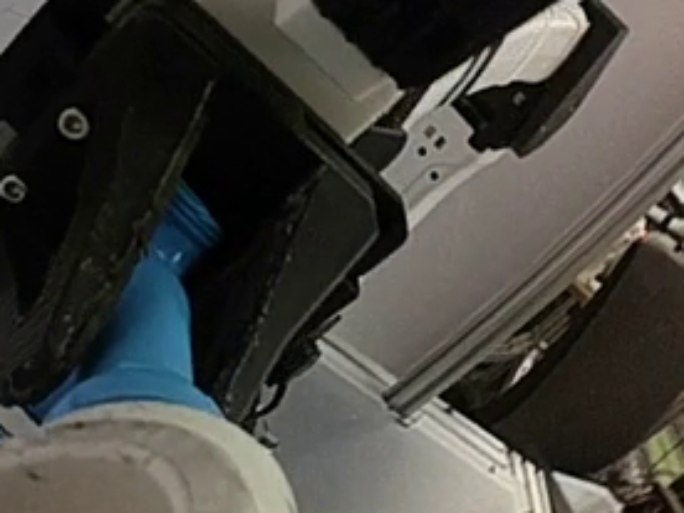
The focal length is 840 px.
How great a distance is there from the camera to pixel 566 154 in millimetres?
802

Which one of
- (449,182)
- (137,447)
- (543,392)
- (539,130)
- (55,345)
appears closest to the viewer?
(137,447)

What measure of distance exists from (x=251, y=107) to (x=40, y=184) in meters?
0.05

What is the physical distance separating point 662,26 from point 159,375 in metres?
0.72

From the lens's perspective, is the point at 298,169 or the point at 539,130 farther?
the point at 539,130

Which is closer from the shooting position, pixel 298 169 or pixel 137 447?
pixel 137 447

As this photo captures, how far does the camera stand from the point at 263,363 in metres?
0.15

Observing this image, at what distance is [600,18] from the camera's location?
0.47 metres

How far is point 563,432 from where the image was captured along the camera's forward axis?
157.2cm

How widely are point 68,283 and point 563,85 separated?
430mm

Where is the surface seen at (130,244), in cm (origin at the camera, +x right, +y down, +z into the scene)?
(-3.3, -0.2, 13.1)

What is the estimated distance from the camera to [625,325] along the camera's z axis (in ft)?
4.89

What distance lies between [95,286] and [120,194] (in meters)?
0.02

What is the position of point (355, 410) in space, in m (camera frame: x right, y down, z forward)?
(0.017, 0.163, 0.894)

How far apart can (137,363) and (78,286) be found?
0.01m

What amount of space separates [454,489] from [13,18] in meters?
0.68

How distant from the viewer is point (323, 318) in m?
0.17

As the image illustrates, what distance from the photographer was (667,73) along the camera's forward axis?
758 millimetres

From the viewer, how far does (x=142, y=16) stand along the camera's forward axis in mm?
156

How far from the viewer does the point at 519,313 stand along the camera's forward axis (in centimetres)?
88.7

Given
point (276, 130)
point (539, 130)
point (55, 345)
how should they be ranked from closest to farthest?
point (55, 345)
point (276, 130)
point (539, 130)

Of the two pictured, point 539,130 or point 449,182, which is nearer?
point 539,130

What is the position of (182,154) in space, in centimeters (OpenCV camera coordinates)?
(-2.8, -1.8, 14.7)
